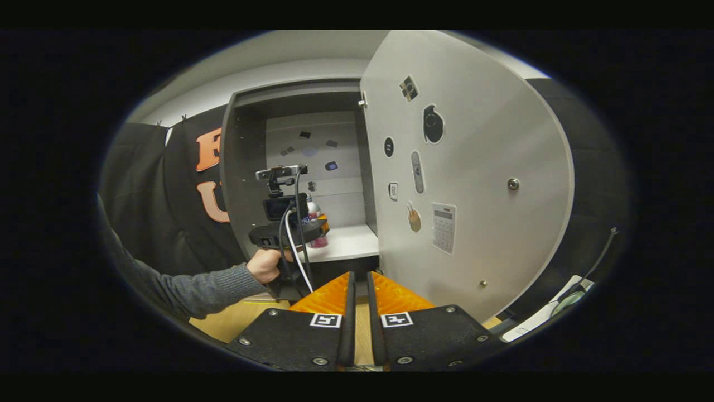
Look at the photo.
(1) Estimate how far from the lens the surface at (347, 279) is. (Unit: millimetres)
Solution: 124
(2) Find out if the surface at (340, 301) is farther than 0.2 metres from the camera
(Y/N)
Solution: N
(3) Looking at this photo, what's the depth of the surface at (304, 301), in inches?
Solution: 3.5
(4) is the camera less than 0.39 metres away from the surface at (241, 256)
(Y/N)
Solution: N
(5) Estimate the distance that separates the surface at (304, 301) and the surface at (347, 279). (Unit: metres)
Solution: 0.043
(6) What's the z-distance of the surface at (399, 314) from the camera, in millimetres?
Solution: 67
